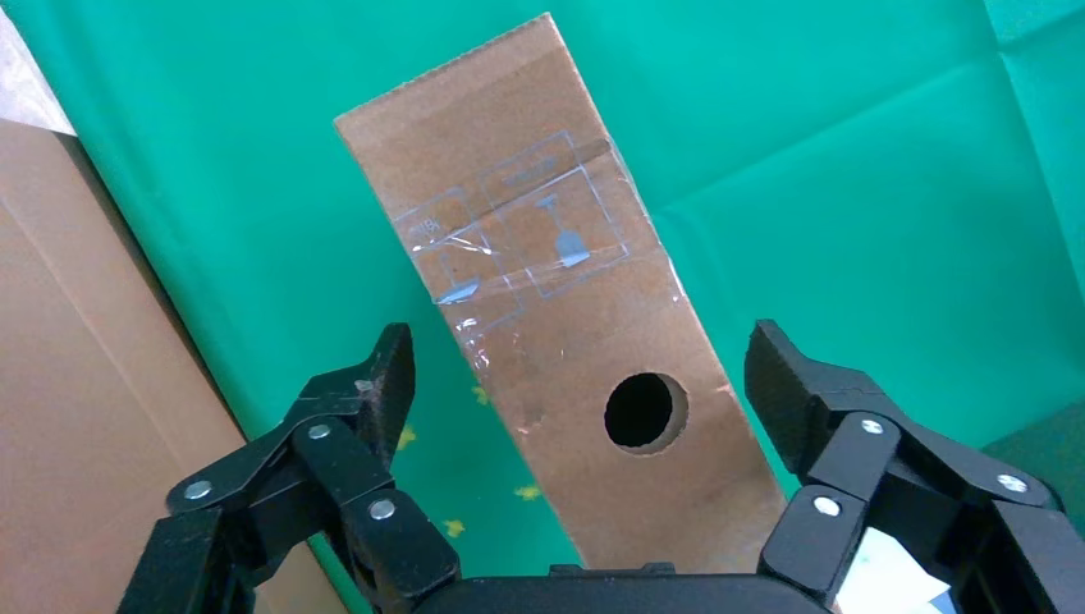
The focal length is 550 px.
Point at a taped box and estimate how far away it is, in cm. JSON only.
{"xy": [480, 146], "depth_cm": 12.3}
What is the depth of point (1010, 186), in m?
0.233
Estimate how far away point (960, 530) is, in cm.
9.7
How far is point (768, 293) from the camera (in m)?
0.236
